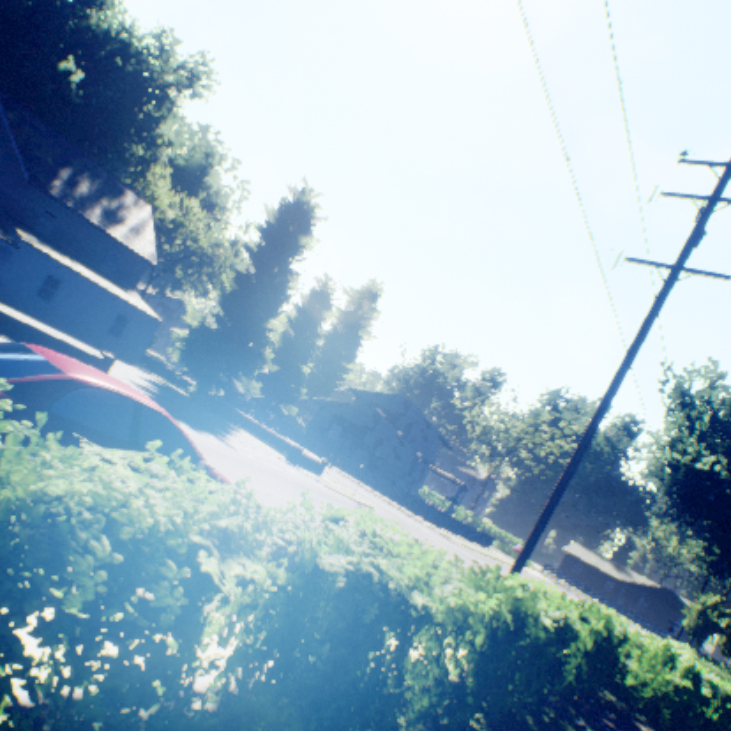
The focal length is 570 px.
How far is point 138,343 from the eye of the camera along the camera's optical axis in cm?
3630

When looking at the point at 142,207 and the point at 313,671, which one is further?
the point at 142,207

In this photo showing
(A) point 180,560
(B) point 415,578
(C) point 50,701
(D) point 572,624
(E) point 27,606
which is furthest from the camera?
(D) point 572,624

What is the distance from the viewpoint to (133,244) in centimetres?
3931

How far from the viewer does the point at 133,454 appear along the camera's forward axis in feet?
9.18

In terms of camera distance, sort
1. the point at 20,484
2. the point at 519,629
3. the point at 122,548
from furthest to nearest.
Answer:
the point at 519,629 → the point at 122,548 → the point at 20,484

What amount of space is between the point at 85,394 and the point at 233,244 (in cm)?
4712

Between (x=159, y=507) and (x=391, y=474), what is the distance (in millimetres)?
51758

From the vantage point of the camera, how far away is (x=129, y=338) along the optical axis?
117 ft

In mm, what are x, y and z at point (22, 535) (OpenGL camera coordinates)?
(-1171, -580, -1768)

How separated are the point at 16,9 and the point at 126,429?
170ft

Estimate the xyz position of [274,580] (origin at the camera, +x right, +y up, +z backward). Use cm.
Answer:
(-75, -173, -439)

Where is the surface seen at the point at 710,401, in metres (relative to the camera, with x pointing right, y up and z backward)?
(15.65, -1.79, -28.10)

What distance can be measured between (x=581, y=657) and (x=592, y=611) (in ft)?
4.56

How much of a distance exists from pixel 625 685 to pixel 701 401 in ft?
50.4

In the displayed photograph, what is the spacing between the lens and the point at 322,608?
10.8 feet

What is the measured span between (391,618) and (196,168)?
77.6 m

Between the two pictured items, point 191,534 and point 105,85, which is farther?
point 105,85

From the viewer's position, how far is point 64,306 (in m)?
31.8

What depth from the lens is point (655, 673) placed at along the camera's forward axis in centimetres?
1447

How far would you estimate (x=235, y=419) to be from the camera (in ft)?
115

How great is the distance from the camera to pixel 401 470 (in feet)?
174

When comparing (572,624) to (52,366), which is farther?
(572,624)
